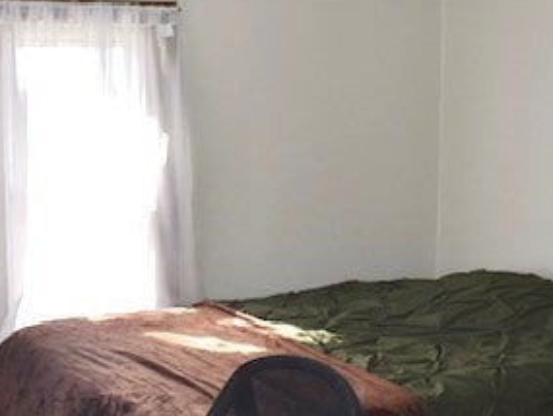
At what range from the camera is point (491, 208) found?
4.98m

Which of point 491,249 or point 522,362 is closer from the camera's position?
point 522,362

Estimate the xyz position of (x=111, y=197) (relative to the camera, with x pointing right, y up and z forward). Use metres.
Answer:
(-0.74, 0.05, 4.36)

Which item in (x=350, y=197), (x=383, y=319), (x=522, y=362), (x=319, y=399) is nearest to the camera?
(x=319, y=399)

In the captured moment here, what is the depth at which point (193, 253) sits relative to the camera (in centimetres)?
453

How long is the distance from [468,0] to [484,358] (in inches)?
85.2

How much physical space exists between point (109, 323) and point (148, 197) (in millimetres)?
660

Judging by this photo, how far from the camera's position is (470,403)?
3247 mm

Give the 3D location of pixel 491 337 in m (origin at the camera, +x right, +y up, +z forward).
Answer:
(0.84, -0.50, 3.91)

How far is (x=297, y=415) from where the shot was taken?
195 cm

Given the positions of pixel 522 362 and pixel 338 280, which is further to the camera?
pixel 338 280

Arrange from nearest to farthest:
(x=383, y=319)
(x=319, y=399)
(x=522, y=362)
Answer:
1. (x=319, y=399)
2. (x=522, y=362)
3. (x=383, y=319)

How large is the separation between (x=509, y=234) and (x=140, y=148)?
1.84 meters

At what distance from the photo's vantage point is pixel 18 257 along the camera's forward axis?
4.18m

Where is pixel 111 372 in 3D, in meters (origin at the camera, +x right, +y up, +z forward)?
(-0.57, -0.57, 3.38)

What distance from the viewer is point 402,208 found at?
5.24 meters

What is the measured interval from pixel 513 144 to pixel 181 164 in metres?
1.60

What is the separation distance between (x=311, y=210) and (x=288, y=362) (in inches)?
117

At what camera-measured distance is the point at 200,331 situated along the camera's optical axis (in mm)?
3981

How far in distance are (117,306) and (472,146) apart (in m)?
1.98

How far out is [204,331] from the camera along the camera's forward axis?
3.98m

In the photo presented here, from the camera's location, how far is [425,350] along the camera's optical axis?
3708 mm

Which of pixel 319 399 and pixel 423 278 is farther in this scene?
pixel 423 278
